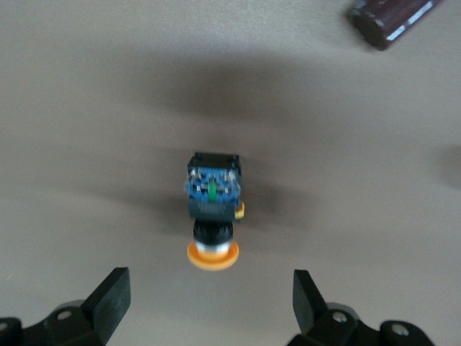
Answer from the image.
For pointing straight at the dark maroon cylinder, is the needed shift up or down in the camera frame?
Up.
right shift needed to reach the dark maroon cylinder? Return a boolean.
True
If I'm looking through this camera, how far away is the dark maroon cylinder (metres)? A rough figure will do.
0.14 meters.
